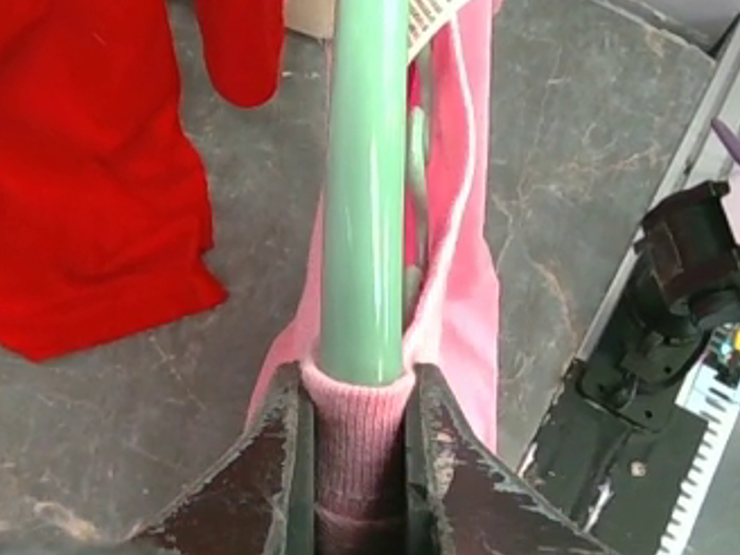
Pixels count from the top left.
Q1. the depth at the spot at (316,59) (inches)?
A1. The camera is 30.2 inches from the spot at (316,59).

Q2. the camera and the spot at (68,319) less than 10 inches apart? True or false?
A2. false

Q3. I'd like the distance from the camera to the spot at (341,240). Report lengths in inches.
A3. It's about 5.2 inches away.

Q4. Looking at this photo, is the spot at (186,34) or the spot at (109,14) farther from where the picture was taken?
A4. Probably the spot at (186,34).

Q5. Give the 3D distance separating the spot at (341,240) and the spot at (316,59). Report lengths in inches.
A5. The distance is about 26.1 inches.

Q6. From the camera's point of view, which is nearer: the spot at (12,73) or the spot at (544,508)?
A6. Pretty sure it's the spot at (544,508).

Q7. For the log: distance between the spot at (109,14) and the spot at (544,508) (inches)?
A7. I get 20.1 inches.

